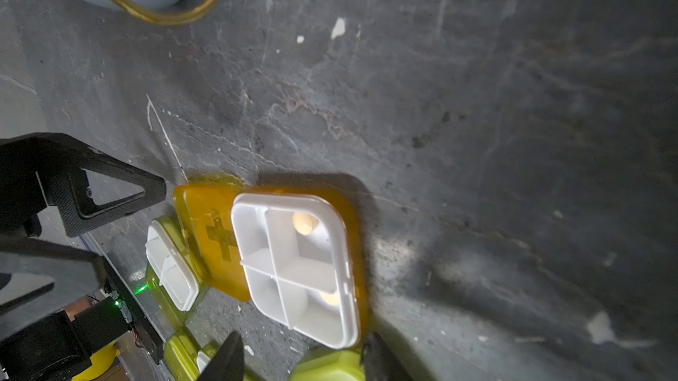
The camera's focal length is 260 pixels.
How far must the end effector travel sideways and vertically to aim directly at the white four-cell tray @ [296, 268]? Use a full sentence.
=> Lining up the fingers on the white four-cell tray @ [296, 268] means moving them 6 mm left and 6 mm up.
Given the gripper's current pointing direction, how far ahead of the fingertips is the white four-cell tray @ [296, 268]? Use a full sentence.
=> The approach-axis offset between the TCP and the white four-cell tray @ [296, 268] is 32 mm.
